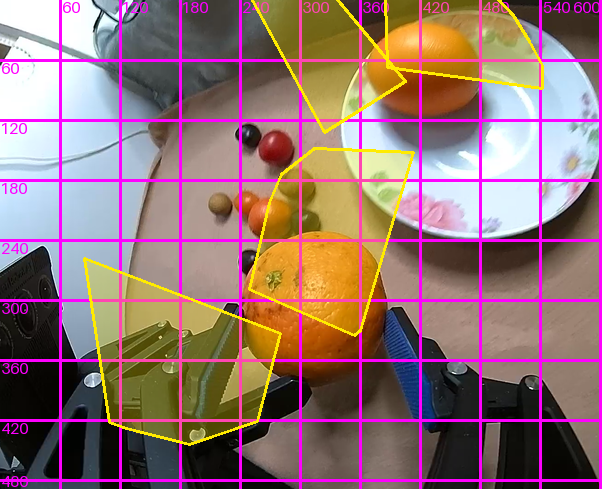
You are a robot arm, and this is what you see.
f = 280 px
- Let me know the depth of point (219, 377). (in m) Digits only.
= 0.084
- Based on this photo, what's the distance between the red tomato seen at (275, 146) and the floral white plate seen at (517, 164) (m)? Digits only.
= 0.194
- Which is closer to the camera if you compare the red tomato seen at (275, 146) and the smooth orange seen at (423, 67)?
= smooth orange
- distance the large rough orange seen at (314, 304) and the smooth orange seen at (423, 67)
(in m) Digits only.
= 0.141
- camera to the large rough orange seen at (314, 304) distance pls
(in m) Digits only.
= 0.105
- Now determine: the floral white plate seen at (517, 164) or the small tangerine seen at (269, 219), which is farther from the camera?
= small tangerine
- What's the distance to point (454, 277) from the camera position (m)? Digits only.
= 0.153
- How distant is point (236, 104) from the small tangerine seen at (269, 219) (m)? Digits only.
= 0.205
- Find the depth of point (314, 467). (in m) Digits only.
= 0.178
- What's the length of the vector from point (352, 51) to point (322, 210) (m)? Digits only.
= 0.166
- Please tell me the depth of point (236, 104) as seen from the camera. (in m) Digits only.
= 0.332
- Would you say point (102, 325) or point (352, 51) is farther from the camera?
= point (102, 325)
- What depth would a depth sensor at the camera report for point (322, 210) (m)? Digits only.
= 0.224
